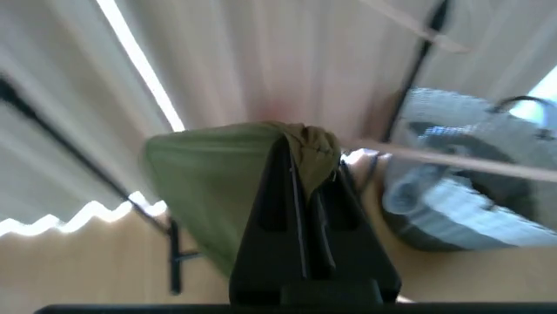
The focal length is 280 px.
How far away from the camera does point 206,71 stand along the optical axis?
26.96 inches

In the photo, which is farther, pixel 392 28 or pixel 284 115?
pixel 284 115

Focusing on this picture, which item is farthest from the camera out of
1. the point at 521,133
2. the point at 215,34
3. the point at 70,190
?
the point at 70,190

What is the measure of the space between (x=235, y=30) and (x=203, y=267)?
83.5 centimetres

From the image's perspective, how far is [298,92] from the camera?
810 millimetres

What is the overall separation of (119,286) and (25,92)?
75.5 cm

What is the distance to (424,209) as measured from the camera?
0.79 metres

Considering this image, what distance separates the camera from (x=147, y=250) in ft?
3.58

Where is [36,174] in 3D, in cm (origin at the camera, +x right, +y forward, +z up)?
(-76.2, 88.7, -6.7)

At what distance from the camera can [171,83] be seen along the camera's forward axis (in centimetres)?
68.7

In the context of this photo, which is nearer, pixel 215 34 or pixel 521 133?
pixel 215 34

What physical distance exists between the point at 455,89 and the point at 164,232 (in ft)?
3.87

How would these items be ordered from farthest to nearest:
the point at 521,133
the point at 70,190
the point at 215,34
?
the point at 70,190, the point at 521,133, the point at 215,34

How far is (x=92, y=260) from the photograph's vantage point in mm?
1086

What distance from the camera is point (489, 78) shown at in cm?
98.1

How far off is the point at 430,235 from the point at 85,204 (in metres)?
1.24

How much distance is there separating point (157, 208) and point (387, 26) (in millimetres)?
1052

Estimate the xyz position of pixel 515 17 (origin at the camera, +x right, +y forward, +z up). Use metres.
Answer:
(0.670, 0.785, 0.379)

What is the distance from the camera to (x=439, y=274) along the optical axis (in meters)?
0.98

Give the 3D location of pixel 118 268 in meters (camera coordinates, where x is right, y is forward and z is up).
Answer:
(-0.600, 1.067, -0.436)

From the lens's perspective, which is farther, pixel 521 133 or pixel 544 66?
pixel 544 66

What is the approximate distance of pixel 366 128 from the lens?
1.06m

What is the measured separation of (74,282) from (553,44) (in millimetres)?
1867
